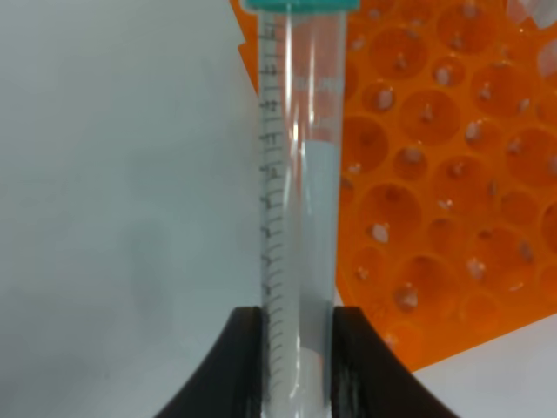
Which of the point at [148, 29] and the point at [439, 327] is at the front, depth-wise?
point at [439, 327]
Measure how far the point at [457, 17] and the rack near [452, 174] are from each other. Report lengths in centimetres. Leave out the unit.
8.7
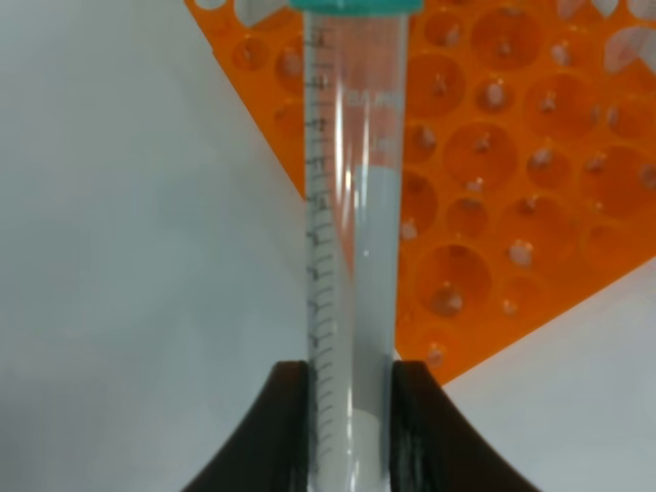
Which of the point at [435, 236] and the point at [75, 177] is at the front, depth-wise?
point at [435, 236]
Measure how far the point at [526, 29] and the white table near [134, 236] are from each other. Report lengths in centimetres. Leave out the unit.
20.4
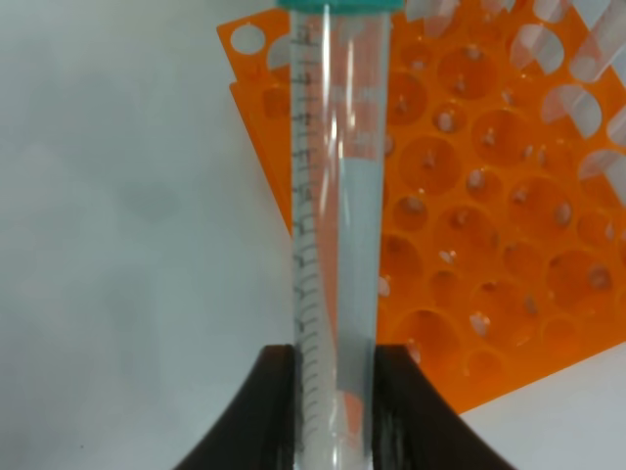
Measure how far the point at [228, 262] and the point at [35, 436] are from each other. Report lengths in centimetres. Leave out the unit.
12.1
